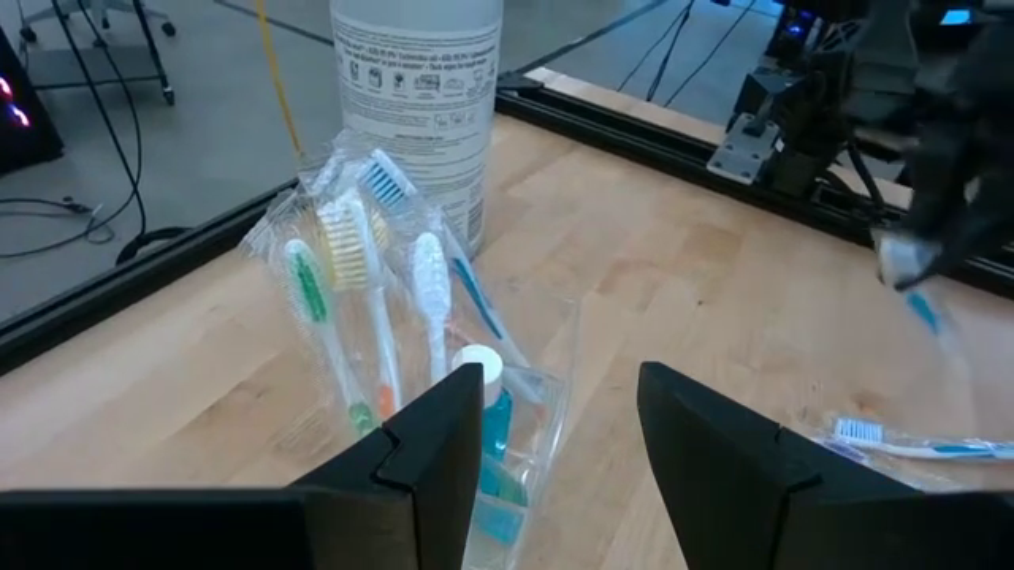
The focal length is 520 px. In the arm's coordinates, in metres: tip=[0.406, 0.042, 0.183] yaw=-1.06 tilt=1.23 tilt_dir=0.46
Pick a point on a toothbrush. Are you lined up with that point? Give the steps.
Toothbrush: at (311, 295)
Spot straight below the gripper: below the picture
Offset right in the picture ≈ -0.071 m
Offset up in the picture ≈ 0.053 m
Picture right, in the arm's axes = (cos(yaw), sin(yaw)) = (cos(-1.06), sin(-1.06)) = (0.489, -0.872)
Picture up, in the arm's axes = (-sin(yaw), cos(yaw)) = (0.872, 0.489)
Move = offset right * picture right + offset up * picture up = -0.071 * (0.489, -0.872) + 0.053 * (0.872, 0.489) = (0.011, 0.088) m
Target = tip + move = (0.406, 0.042) + (0.011, 0.088) = (0.417, 0.130) m
Length of the move = sqrt(0.011^2 + 0.088^2) = 0.089 m
Lined up (within 0.02 m)? 0.089 >= 0.02, so no
